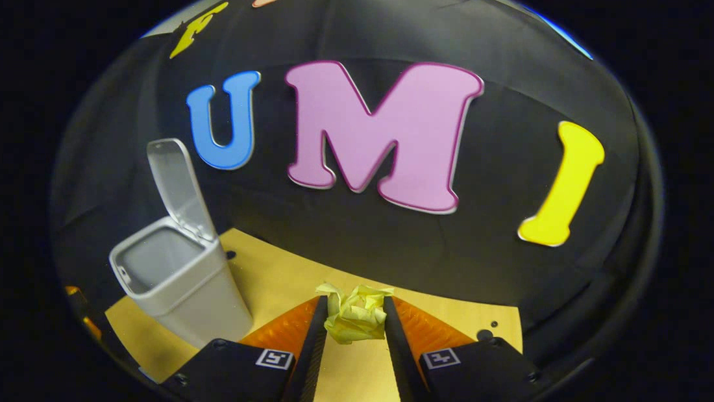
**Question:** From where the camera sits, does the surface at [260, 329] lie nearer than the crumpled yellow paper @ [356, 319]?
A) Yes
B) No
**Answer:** A

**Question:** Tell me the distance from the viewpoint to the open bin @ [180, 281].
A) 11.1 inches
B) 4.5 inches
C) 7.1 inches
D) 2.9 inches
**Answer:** C

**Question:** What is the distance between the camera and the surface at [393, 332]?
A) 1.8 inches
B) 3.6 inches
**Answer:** B

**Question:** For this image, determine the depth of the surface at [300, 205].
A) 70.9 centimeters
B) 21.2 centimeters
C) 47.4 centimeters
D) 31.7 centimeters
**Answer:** C

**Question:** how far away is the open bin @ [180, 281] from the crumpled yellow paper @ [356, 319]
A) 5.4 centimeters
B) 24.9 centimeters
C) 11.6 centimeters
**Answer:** B

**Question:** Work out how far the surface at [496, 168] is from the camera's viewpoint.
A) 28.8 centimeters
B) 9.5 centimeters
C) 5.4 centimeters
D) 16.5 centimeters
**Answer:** A

